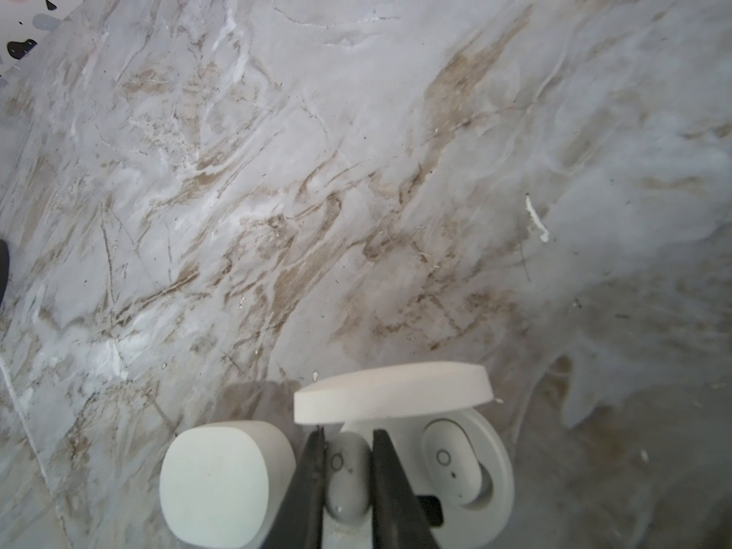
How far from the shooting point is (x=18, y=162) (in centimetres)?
32.2

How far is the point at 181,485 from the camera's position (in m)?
0.13

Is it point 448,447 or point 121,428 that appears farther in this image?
point 121,428

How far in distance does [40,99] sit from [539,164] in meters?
0.52

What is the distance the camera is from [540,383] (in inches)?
4.38

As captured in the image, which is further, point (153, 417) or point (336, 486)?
point (153, 417)

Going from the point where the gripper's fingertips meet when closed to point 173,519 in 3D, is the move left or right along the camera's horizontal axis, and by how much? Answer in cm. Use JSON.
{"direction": "left", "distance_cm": 7.4}

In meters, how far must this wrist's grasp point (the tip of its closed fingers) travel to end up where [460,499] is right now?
0.04

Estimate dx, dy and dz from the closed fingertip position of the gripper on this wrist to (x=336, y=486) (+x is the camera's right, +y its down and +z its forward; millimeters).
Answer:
(0, -4, -24)

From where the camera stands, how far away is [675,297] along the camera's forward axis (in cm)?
10.4

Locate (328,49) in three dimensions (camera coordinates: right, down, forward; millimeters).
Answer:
(-23, -127, 182)

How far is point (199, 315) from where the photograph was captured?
0.576 ft

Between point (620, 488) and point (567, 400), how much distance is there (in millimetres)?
25

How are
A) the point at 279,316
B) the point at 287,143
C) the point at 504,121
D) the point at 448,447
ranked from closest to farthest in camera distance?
1. the point at 448,447
2. the point at 504,121
3. the point at 279,316
4. the point at 287,143

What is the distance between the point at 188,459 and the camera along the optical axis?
5.02 inches

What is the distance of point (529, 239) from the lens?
0.400 ft

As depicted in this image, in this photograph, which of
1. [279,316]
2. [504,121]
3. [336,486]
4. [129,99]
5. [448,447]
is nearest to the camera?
[336,486]

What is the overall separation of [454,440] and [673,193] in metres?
0.11

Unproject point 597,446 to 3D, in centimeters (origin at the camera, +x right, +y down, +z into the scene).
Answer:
(7.3, 5.1, 10.3)

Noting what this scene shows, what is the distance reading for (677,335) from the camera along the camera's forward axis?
102mm

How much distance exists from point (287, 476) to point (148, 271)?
0.527 feet

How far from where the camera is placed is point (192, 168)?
0.21m

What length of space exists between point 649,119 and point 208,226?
8.44 inches

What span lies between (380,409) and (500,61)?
148mm

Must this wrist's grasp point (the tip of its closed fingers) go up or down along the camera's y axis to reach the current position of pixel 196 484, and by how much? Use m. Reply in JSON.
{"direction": "down", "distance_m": 0.032}

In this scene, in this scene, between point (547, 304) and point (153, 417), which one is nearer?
point (547, 304)

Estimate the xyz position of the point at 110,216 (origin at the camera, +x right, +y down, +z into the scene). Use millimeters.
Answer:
(-204, -43, 232)
